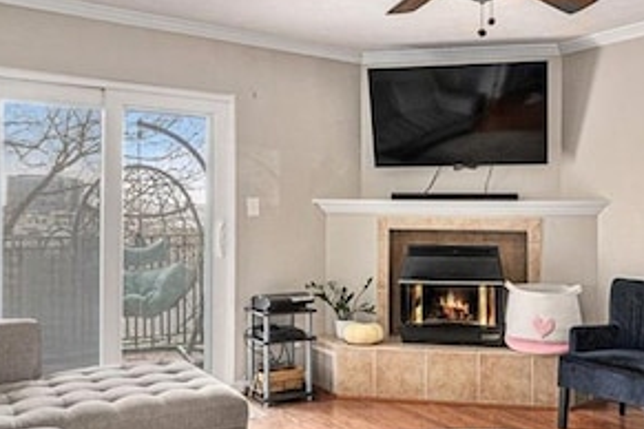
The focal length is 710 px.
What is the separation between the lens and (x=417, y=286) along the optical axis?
514 centimetres

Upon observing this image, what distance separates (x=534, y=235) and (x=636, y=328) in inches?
39.3

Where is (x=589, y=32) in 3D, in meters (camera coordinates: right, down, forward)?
(1.82, -1.23, 4.64)

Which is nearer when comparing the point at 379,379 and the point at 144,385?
the point at 144,385

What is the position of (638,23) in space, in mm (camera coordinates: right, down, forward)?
(2047, -1235, 4387)

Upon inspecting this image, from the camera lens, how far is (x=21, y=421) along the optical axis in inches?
109

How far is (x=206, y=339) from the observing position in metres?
4.96

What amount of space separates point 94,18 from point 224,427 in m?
2.70

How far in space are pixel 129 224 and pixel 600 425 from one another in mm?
3154

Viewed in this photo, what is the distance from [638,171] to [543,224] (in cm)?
73

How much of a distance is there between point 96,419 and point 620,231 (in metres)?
3.45

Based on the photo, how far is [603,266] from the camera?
4740 millimetres

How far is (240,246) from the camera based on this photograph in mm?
5005

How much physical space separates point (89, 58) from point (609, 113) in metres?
3.36

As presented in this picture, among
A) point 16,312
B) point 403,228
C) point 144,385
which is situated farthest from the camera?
point 403,228

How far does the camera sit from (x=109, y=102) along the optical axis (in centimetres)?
461

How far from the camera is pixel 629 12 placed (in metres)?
4.17

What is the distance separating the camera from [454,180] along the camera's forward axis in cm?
529

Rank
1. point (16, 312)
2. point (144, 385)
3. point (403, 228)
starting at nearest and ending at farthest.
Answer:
1. point (144, 385)
2. point (16, 312)
3. point (403, 228)

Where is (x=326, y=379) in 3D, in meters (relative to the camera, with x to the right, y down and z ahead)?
(0.05, 1.17, 5.04)

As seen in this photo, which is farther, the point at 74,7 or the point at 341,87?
the point at 341,87

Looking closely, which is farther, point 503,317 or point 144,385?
point 503,317

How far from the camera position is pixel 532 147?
4.99m
